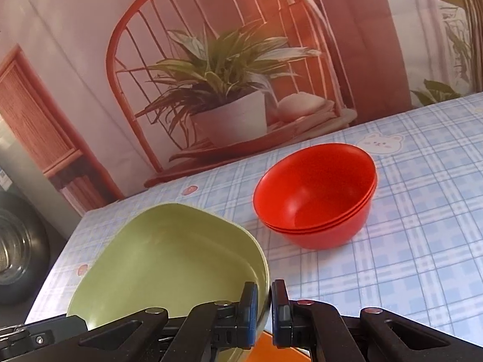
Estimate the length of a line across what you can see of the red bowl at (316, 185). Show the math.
Real size ≈ 11.8 cm
Edge pixels: (254, 207), (375, 167)
Size in the image = √((375 − 254)² + (207 − 167)²) = 127 px
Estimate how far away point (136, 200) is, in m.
0.565
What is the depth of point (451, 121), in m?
0.358
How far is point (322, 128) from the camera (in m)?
0.576
